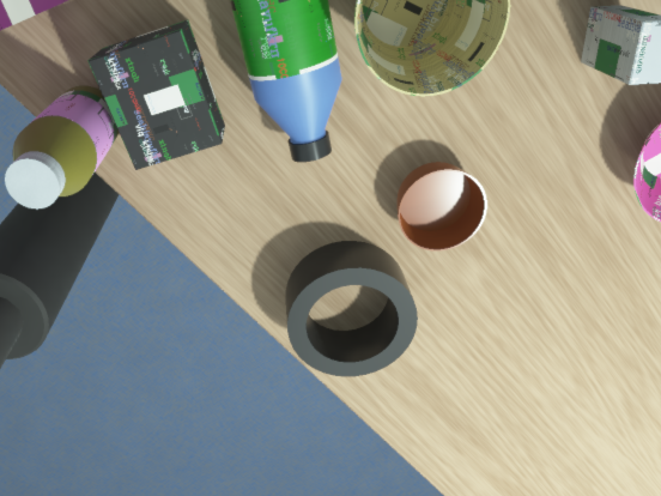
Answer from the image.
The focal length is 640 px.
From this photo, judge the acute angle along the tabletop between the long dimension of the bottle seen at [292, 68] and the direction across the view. 79°.
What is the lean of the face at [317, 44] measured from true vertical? 53°.
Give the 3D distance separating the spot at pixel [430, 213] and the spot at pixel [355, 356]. 5 inches.
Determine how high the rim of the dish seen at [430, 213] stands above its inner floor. 1 inch.
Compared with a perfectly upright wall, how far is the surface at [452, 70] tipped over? 8°.
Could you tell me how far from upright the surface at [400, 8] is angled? 90°.
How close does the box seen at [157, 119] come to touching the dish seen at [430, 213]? 6 inches.
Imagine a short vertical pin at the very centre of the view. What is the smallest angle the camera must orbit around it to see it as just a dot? 27°.
